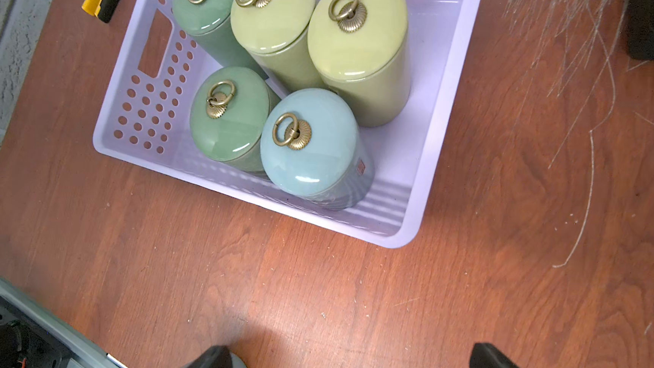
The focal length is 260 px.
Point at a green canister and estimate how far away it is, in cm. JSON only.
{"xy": [233, 101], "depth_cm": 20.8}
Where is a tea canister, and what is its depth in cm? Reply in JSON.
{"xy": [317, 161], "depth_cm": 18.1}
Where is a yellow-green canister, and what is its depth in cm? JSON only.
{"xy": [269, 16], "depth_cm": 20.5}
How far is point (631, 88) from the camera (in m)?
0.21
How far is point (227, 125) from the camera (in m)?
0.21
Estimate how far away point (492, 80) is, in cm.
23.8
